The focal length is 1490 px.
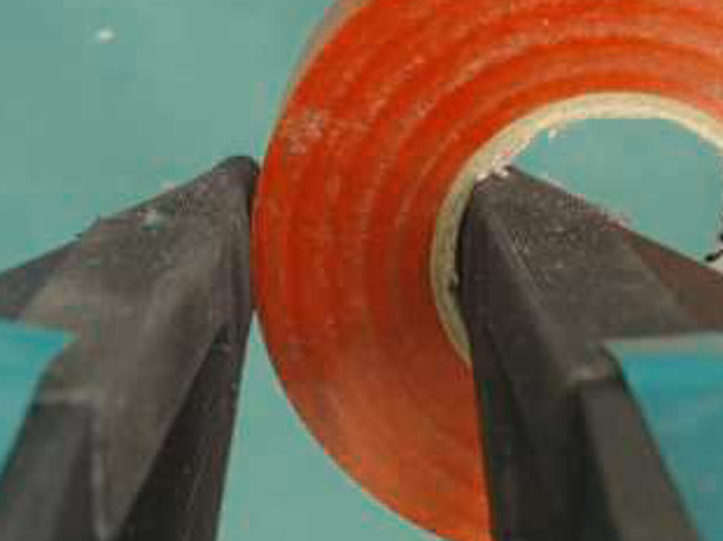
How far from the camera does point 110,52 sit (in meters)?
0.373

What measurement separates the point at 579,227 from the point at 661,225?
26.1 cm

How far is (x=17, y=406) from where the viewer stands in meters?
0.088

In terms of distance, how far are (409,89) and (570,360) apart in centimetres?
4.9

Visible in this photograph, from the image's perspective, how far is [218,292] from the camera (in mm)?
137

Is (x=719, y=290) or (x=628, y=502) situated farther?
(x=719, y=290)

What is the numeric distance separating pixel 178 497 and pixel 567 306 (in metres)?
0.038

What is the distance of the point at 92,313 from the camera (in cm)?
11.0

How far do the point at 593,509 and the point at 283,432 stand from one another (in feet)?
1.059

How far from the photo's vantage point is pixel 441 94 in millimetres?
143

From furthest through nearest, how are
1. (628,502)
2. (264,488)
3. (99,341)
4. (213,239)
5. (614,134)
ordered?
1. (264,488)
2. (614,134)
3. (213,239)
4. (99,341)
5. (628,502)

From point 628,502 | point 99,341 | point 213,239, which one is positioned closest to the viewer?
point 628,502

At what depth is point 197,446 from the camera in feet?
0.436

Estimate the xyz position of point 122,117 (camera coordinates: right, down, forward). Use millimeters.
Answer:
(-61, -39, 379)

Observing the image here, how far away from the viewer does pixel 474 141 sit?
0.475ft

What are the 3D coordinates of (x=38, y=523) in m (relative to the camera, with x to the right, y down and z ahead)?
(-0.018, 0.014, 0.082)

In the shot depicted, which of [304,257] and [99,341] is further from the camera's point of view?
[304,257]

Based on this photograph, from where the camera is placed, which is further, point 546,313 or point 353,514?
point 353,514

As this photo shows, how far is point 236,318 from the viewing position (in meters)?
0.152

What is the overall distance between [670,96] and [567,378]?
0.053m

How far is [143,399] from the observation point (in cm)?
10.4

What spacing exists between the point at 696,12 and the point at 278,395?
27.7 cm

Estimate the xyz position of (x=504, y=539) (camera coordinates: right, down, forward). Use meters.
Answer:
(0.012, 0.023, 0.128)
